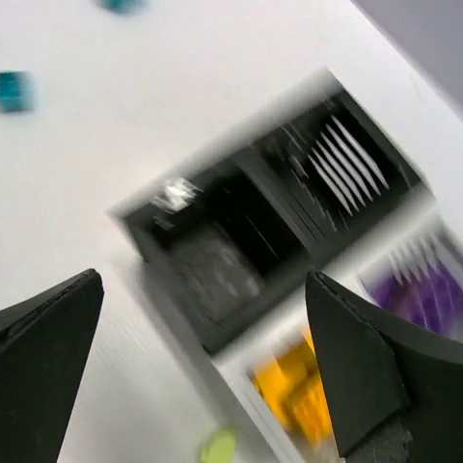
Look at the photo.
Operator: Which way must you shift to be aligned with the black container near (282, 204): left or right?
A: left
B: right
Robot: B
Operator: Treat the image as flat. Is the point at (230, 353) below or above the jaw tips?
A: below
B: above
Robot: A
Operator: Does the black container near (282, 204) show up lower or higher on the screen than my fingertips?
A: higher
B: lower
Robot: A
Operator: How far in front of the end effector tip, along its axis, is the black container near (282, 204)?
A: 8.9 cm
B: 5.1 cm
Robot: A
